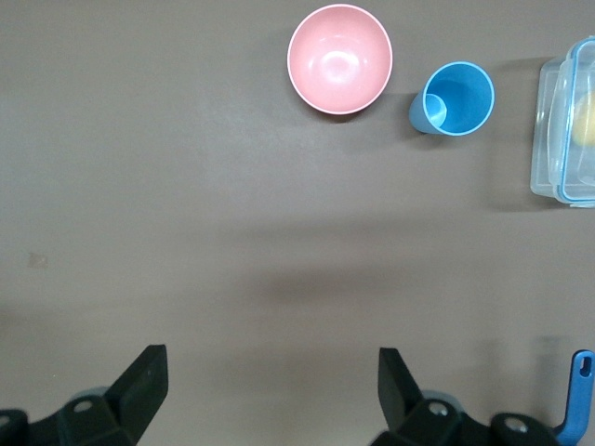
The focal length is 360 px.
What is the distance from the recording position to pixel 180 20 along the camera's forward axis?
1.656 feet

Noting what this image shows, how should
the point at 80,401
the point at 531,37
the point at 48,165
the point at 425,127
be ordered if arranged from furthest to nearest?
1. the point at 48,165
2. the point at 531,37
3. the point at 425,127
4. the point at 80,401

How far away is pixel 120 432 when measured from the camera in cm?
9.0

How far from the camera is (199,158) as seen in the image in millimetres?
532

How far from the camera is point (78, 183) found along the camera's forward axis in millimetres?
539

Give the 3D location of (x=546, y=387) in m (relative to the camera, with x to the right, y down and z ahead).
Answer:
(0.400, 0.266, 0.579)

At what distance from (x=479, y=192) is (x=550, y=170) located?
9.3 centimetres

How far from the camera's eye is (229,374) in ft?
1.908

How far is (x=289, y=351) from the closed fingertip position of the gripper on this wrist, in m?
0.435

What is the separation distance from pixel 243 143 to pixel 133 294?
29.2cm

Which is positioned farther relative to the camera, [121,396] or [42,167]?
[42,167]

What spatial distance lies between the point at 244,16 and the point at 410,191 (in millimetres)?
346

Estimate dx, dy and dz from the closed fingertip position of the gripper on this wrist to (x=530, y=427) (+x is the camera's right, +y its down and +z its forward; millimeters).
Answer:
(71, -7, -71)

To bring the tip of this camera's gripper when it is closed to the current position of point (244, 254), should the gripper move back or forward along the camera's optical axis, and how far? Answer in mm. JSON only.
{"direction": "forward", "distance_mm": 388}

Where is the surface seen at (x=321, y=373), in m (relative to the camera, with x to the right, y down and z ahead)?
(0.034, 0.240, 0.579)

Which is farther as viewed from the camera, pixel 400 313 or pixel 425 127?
pixel 400 313

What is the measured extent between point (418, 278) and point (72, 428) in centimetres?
52.0

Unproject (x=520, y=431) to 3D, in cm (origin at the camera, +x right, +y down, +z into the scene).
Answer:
(5.7, 5.4, 9.2)

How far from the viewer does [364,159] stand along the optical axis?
20.85 inches

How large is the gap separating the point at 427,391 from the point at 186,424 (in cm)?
40.0

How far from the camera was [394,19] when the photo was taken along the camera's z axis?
501 mm

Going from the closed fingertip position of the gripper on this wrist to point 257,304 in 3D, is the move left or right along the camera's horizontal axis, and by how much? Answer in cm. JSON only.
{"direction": "left", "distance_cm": 5.5}

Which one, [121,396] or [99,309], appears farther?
[99,309]

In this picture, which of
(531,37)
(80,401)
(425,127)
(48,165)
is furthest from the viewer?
(48,165)

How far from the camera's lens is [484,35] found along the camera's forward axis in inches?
19.79

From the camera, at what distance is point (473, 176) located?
53.1 centimetres

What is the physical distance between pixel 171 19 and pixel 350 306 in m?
0.496
